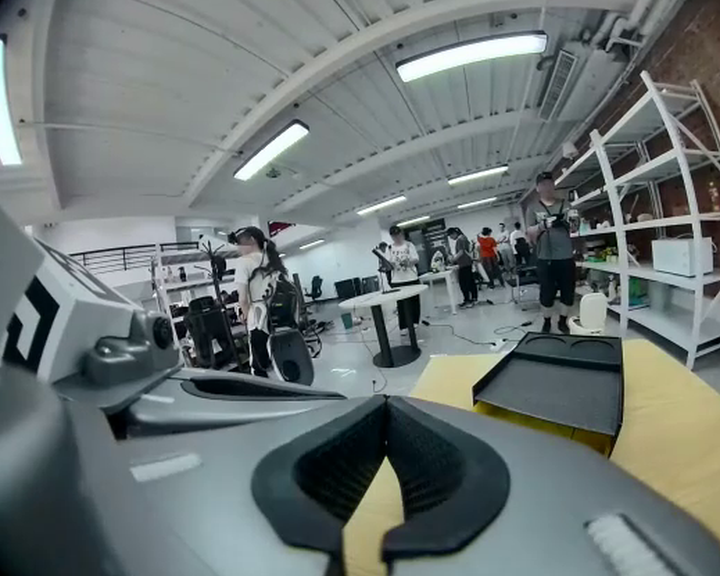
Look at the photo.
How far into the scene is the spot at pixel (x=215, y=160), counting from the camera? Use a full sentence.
The camera sees the spot at pixel (x=215, y=160) at a depth of 6.86 m.

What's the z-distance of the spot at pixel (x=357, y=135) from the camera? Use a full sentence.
The spot at pixel (x=357, y=135) appears at a camera distance of 8.29 m.

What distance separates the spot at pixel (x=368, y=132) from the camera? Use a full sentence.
The spot at pixel (x=368, y=132) appears at a camera distance of 8.16 m.

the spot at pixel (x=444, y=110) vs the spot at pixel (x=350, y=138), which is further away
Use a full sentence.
Depth comparison of the spot at pixel (x=444, y=110) and the spot at pixel (x=350, y=138): the farther is the spot at pixel (x=350, y=138).

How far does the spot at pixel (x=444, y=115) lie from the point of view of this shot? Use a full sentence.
From the look of it, the spot at pixel (x=444, y=115) is 7.25 m from the camera.

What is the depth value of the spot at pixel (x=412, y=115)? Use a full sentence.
The image puts the spot at pixel (x=412, y=115) at a depth of 7.27 m.

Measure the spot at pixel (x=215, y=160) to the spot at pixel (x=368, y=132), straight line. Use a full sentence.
The real-world distance between the spot at pixel (x=215, y=160) and the spot at pixel (x=368, y=132) is approximately 6.41 m.

